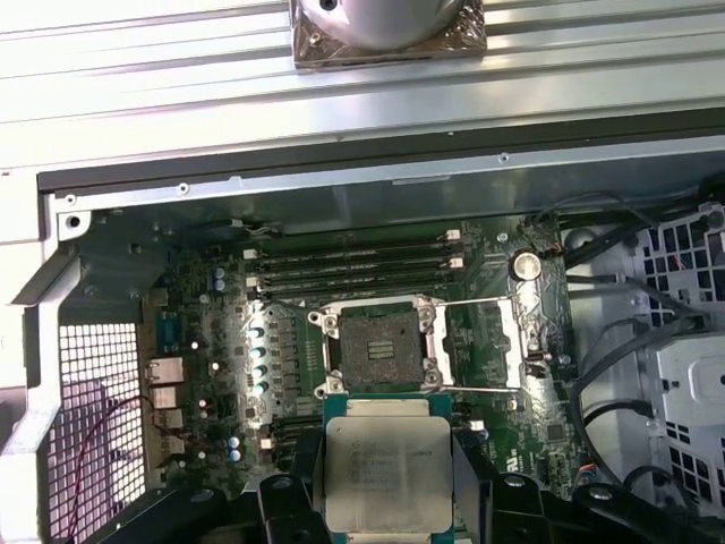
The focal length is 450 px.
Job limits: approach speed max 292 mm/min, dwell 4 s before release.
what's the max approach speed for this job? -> 292 mm/min
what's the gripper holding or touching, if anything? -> It's holding a square CPU with a metal lid and a green edge.
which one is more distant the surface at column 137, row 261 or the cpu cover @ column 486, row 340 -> The cpu cover @ column 486, row 340
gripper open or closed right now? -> It's closed, with its fingers against the sides of a CPU.
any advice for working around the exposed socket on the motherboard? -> Don't touch or scrape its contacts.
